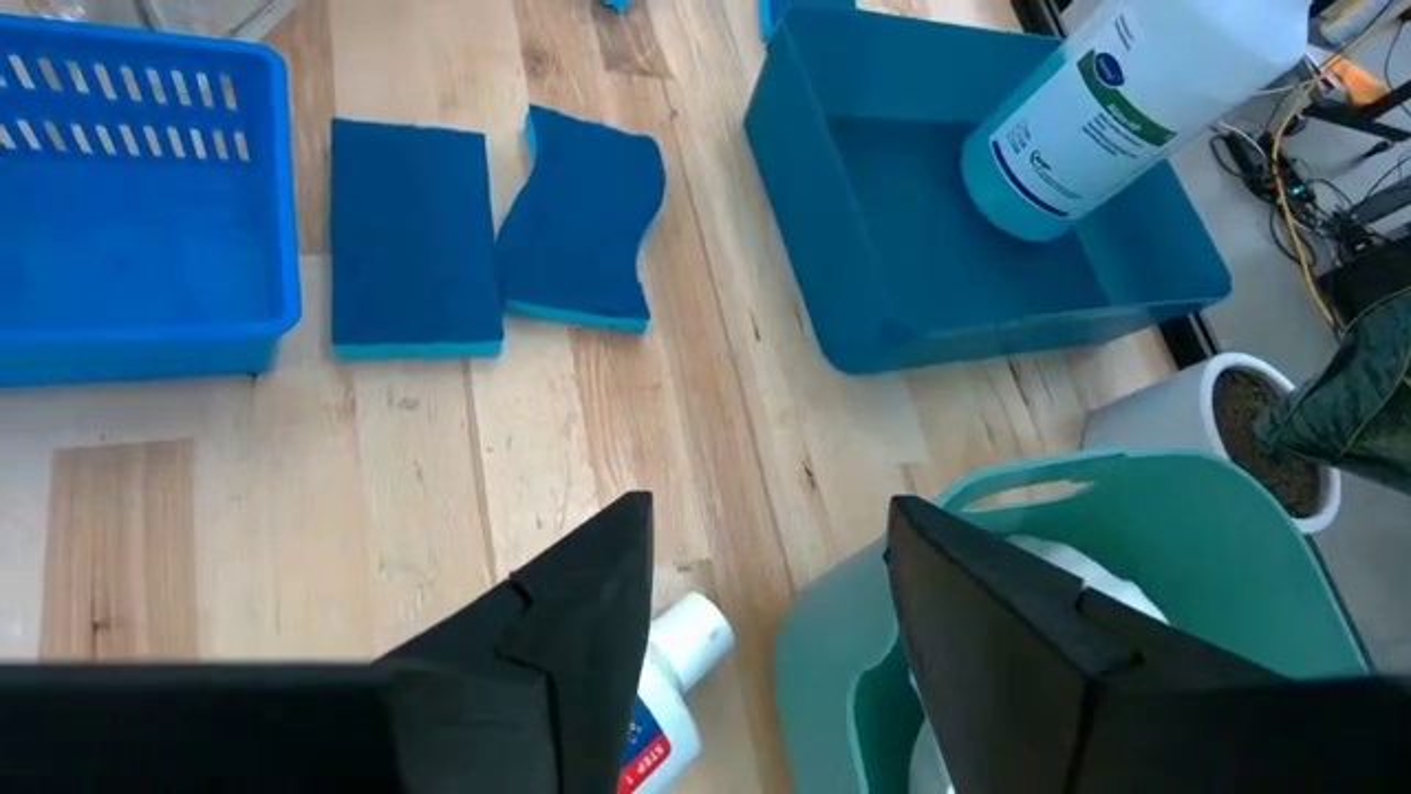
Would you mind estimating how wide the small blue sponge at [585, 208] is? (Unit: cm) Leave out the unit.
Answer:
6.1
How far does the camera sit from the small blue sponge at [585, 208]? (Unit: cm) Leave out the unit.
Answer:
33.2
